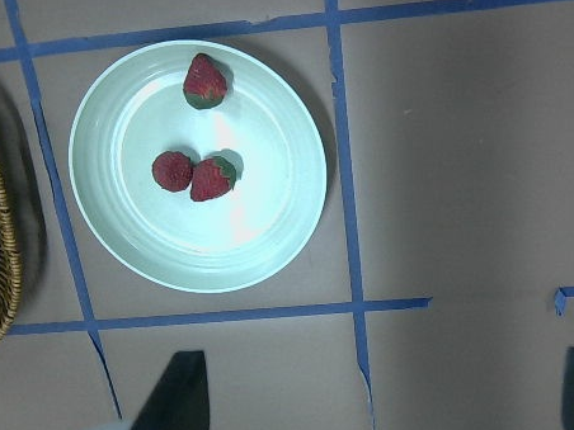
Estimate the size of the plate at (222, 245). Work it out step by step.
True size ~ 19.4 cm
Edge pixels: (70, 166), (325, 166)
Size in pixels = 325 - 70 = 255 px
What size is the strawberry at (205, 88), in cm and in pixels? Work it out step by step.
True size ~ 3.2 cm
Edge pixels: (189, 66), (216, 104)
Size in pixels = sqrt((216 - 189)**2 + (104 - 66)**2) = 47 px
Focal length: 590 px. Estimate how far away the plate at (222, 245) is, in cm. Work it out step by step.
Distance = focal length * true size / size in pixels = 590 * 19.4 / 255 = 44.9 cm
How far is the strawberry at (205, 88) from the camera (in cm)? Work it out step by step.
Distance = focal length * true size / size in pixels = 590 * 3.2 / 47 = 40.2 cm
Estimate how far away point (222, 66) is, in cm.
43.4
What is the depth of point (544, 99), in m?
0.45
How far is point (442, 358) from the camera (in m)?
0.52
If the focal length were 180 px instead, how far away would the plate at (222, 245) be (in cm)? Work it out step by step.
Distance = focal length * true size / size in pixels = 180 * 19.4 / 255 = 13.7 cm
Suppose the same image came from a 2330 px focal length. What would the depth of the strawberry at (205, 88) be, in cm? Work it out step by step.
Distance = focal length * true size / size in pixels = 2330 * 3.2 / 47 = 158.6 cm
